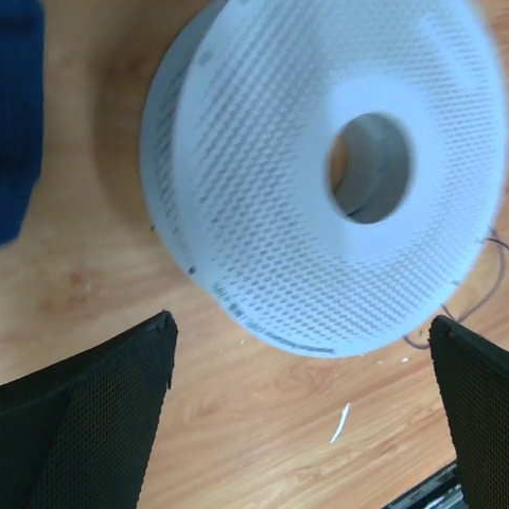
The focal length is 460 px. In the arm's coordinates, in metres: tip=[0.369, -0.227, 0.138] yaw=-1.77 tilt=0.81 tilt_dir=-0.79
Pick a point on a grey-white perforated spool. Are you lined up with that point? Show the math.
Grey-white perforated spool: at (329, 267)
Spot straight below the gripper: (231, 273)
Offset right in the picture ≈ 0.052 m
Offset up in the picture ≈ -0.004 m
Picture right, in the arm's axes = (cos(yaw), sin(yaw)) = (cos(-1.77), sin(-1.77)) = (-0.198, -0.980)
Picture up, in the arm's axes = (-sin(yaw), cos(yaw)) = (0.980, -0.198)
Move = offset right * picture right + offset up * picture up = 0.052 * (-0.198, -0.980) + (-0.004) * (0.980, -0.198) = (-0.014, -0.050) m
New position = tip + move = (0.369, -0.227) + (-0.014, -0.050) = (0.355, -0.277) m
Length of the move = sqrt((-0.014)^2 + (-0.050)^2) = 0.052 m
Lined up (within 0.02 m)? 0.052 >= 0.02, so no
